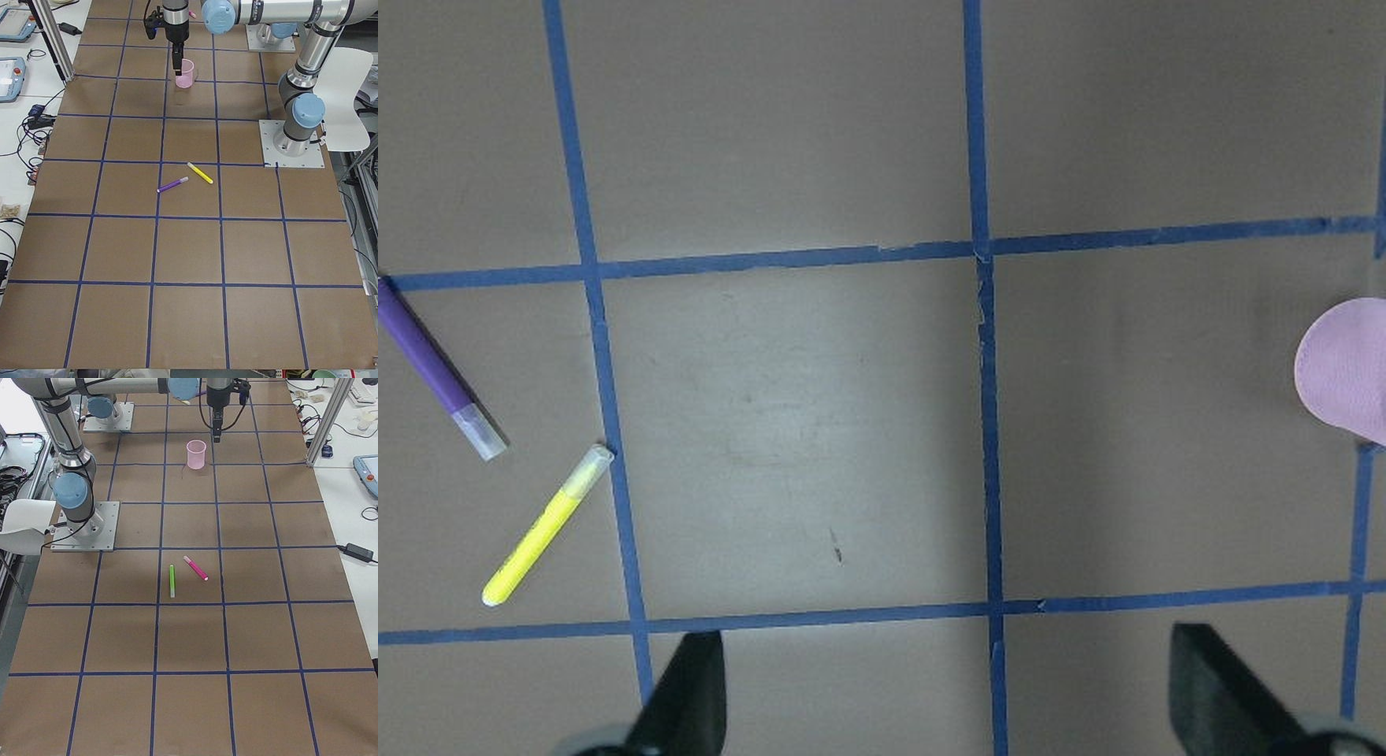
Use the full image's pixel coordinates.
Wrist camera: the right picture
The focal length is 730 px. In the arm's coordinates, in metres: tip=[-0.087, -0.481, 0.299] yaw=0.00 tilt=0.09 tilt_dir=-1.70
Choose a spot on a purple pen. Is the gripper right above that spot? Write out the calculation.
Purple pen: at (432, 371)
Spot straight below the gripper: (910, 378)
Gap right in the image ≈ -0.299 m
Gap up in the image ≈ 0.007 m
Image right, in the arm's axes = (cos(yaw), sin(yaw)) = (cos(0.00), sin(0.00)) = (1.000, 0.000)
Image up, in the arm's axes = (-sin(yaw), cos(yaw)) = (0.000, 1.000)
Move = gap right * image right + gap up * image up = -0.299 * (1.000, 0.000) + 0.007 * (0.000, 1.000) = (-0.299, 0.007) m
New position = tip + move = (-0.087, -0.481) + (-0.299, 0.007) = (-0.386, -0.474) m
Length of the move = sqrt((-0.299)^2 + 0.007^2) = 0.299 m
Lined up (within 0.02 m)? 0.299 >= 0.02, so no
